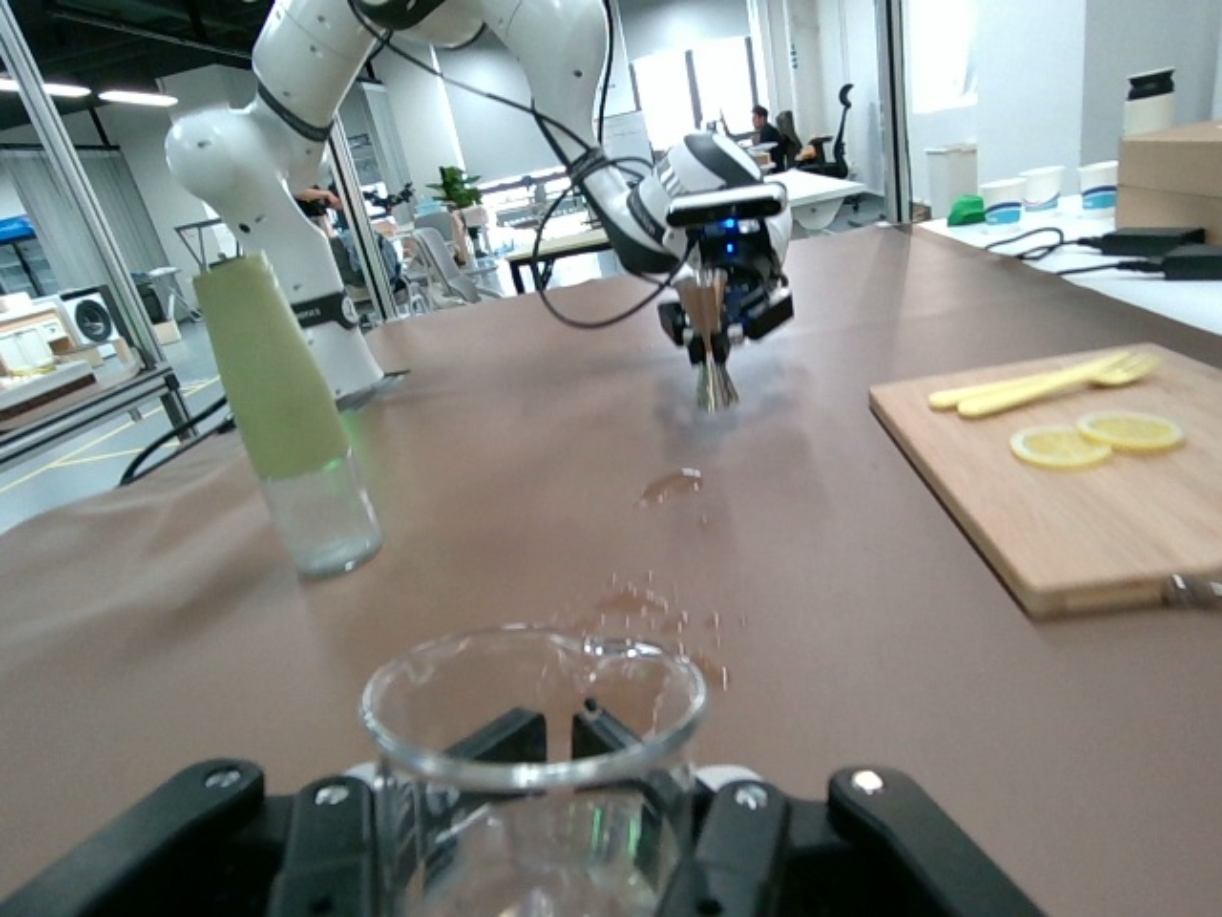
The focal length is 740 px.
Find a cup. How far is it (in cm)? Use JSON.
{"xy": [531, 784], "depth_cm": 10.4}
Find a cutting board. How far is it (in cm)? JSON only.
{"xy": [1093, 539], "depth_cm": 38.8}
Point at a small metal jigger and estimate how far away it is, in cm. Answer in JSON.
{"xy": [701, 291], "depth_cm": 60.4}
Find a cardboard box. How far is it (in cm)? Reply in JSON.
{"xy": [1169, 180], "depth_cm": 101.7}
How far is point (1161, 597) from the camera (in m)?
0.355
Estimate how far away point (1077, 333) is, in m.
0.736
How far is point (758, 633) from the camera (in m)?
0.400
